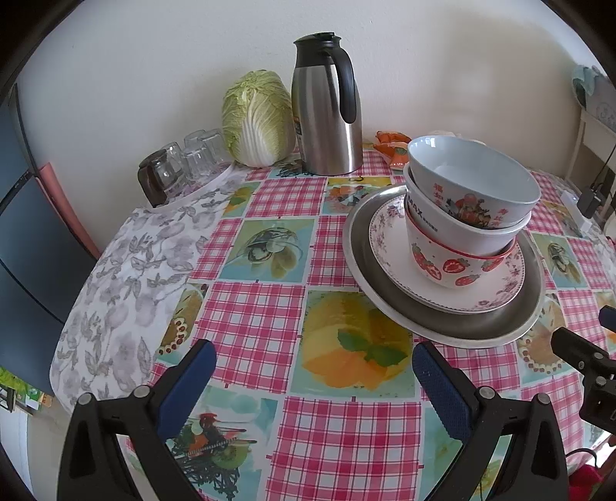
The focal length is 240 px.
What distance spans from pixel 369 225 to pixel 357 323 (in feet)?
0.337

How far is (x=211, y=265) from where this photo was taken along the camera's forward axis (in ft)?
1.015

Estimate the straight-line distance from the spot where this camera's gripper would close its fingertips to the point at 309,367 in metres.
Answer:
0.096

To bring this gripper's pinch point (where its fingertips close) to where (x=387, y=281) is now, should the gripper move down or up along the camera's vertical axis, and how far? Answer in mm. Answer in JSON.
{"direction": "up", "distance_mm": 26}

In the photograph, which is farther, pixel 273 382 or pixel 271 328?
pixel 271 328

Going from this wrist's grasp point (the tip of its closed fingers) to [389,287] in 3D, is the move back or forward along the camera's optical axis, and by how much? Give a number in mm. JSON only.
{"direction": "forward", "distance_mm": 59}

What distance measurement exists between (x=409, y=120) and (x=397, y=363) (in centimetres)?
55.4

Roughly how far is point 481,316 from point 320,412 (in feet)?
0.519

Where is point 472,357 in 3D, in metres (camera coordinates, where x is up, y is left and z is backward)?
(-0.086, -0.161, -0.188)

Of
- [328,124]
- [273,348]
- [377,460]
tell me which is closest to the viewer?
[377,460]

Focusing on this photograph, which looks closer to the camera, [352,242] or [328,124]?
[352,242]

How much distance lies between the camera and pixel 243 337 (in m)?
0.238

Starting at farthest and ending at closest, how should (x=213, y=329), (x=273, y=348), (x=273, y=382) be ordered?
(x=213, y=329) → (x=273, y=348) → (x=273, y=382)

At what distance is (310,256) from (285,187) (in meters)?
0.173

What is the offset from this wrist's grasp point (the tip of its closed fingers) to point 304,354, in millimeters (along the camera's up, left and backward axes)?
(-45, 7, -88)

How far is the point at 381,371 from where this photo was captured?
0.197 meters

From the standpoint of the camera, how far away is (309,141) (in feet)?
1.233

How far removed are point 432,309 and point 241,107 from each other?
1.390 feet

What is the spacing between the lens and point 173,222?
399 mm

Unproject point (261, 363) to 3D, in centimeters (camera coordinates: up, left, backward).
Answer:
(-9.0, 4.9, -21.7)

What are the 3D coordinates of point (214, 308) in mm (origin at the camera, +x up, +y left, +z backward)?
(-44, 117, -265)

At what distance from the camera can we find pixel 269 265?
0.969 feet

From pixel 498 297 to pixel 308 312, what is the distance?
19.4 centimetres

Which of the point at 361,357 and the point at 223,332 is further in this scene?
the point at 223,332

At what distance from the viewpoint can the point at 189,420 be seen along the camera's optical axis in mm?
180

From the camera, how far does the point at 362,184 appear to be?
38.2 cm

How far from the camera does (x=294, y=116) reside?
0.358 m
